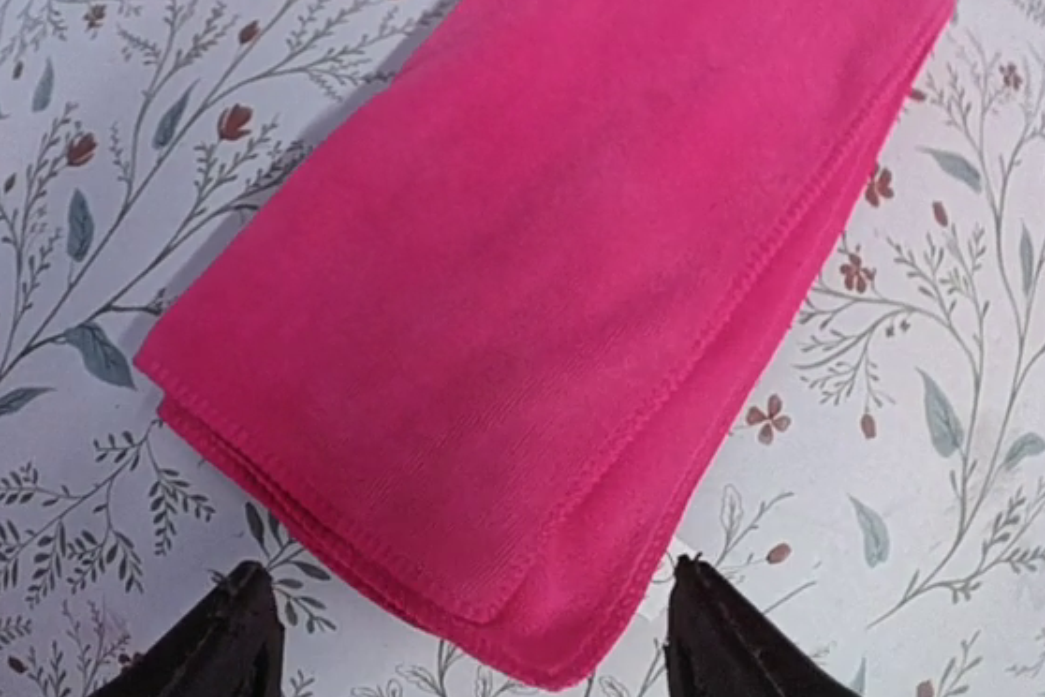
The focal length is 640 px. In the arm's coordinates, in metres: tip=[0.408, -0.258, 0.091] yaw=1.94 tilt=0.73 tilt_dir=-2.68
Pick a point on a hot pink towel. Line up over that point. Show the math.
Hot pink towel: at (480, 347)
Spot straight below the gripper: (496, 540)
Error right in the picture ≈ -0.004 m
Error up in the picture ≈ 0.053 m
Picture right, in the arm's axes = (cos(yaw), sin(yaw)) = (cos(1.94), sin(1.94)) = (-0.361, 0.933)
Picture up, in the arm's axes = (-sin(yaw), cos(yaw)) = (-0.933, -0.361)
Move = error right * picture right + error up * picture up = -0.004 * (-0.361, 0.933) + 0.053 * (-0.933, -0.361) = (-0.048, -0.023) m
Target = tip + move = (0.408, -0.258) + (-0.048, -0.023) = (0.360, -0.281) m
Length of the move = sqrt((-0.048)^2 + (-0.023)^2) = 0.053 m
Lined up to begin with (within 0.02 m)? 0.053 >= 0.02, so no
